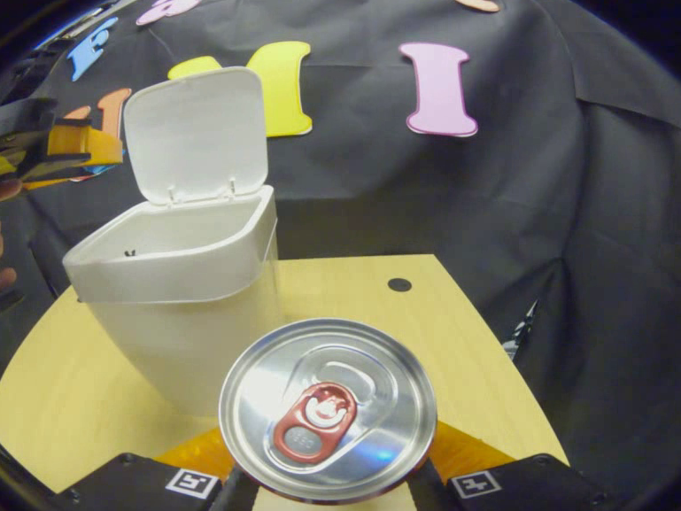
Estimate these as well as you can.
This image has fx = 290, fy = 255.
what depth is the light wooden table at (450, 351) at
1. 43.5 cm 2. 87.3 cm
1
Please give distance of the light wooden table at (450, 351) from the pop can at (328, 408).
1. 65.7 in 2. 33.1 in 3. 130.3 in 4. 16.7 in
4
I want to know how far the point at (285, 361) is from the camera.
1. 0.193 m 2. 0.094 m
2
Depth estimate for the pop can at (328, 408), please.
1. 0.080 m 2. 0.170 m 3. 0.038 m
1
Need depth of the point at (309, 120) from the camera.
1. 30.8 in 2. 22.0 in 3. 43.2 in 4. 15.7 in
2
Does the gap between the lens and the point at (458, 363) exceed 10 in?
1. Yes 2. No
1
